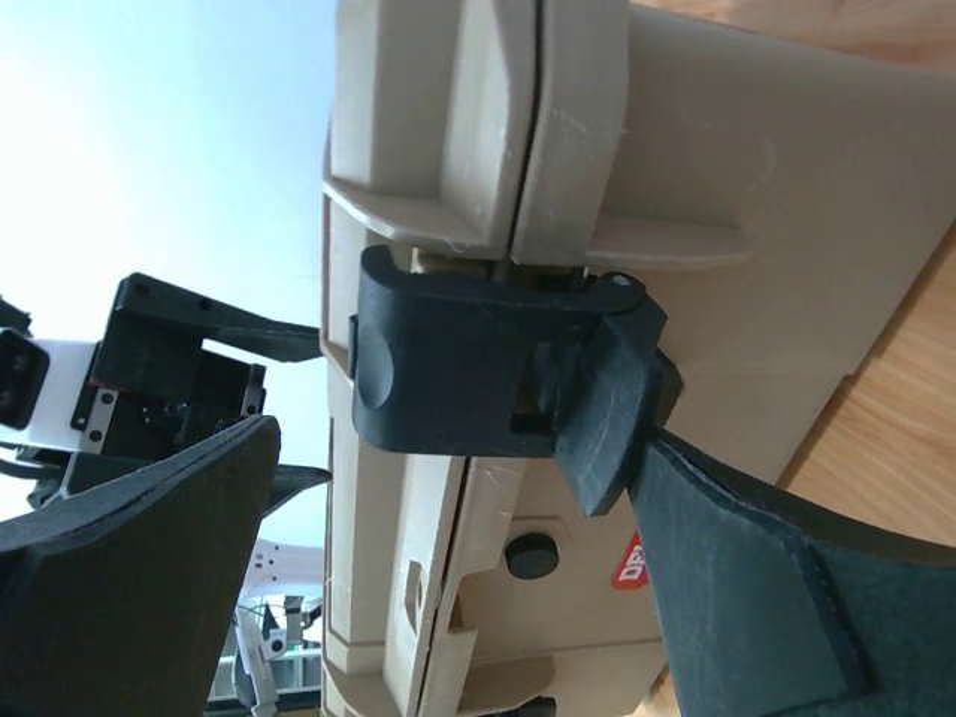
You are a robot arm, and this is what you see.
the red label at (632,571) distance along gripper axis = 2.4 cm.
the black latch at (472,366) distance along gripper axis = 0.6 cm.
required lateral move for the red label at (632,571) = Right.
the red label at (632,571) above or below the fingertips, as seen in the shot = Below.
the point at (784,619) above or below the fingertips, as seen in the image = Below.
